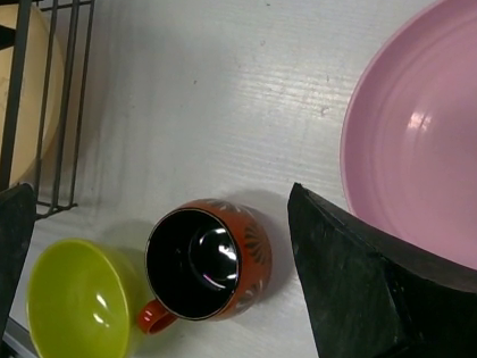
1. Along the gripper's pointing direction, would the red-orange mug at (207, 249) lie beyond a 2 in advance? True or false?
true
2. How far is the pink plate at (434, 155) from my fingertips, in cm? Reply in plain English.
The straight-line distance between the gripper tips and the pink plate at (434, 155) is 19.8 cm.
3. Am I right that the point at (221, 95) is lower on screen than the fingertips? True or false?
False.
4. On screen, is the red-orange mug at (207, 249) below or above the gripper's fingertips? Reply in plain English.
In the picture, the red-orange mug at (207, 249) is below the gripper's fingertips.
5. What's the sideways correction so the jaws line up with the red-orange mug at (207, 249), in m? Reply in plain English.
The side offset from the fingertips to the red-orange mug at (207, 249) works out to 0.029 m to the right.
